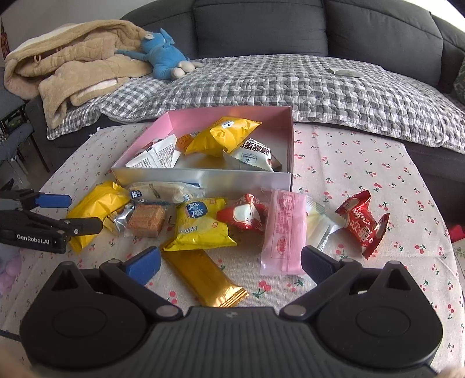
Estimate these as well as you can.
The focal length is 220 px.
compared to the pink bag seen at <286, 221>, the red candy seen at <360, 222> is more to the right in this shot.
In this photo, the way the yellow chips packet seen at <199, 230> must go, left or right, to reach the pink bag seen at <286, 221> is right.
